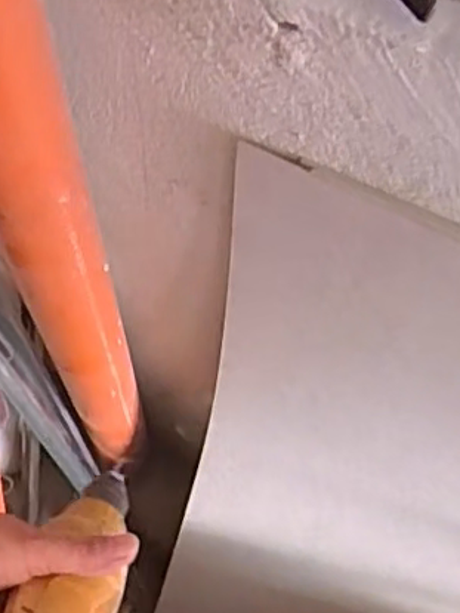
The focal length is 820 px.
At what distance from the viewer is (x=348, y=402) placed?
3.304 ft

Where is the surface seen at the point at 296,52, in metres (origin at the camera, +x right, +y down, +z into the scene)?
(0.047, -0.181, 0.597)

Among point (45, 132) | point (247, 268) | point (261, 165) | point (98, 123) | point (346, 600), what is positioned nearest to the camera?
point (45, 132)

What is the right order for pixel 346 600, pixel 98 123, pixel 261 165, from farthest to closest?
pixel 346 600
pixel 98 123
pixel 261 165

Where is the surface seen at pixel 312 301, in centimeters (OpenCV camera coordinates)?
(8.5, -0.5, 87.1)

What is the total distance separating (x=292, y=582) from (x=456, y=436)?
1.918 feet

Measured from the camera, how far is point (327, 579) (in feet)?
4.437

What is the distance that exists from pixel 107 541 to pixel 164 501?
1.232 metres

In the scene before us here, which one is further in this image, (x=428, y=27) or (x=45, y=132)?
(x=45, y=132)

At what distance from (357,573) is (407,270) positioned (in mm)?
736

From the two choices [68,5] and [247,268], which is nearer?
[68,5]

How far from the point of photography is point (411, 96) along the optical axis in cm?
58.0

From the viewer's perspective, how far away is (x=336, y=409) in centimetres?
103.8

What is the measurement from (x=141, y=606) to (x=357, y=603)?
502 mm

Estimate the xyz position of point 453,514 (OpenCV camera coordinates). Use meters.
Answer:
(0.285, 0.267, 1.083)

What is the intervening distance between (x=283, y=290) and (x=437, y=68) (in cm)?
37.5

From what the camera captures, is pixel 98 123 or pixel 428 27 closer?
pixel 428 27

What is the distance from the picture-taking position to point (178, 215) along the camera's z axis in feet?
2.922

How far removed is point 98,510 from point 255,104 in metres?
0.348

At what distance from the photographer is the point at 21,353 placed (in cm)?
123.6

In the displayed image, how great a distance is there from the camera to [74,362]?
1054 mm

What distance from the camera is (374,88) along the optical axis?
23.15 inches

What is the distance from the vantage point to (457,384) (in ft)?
2.738
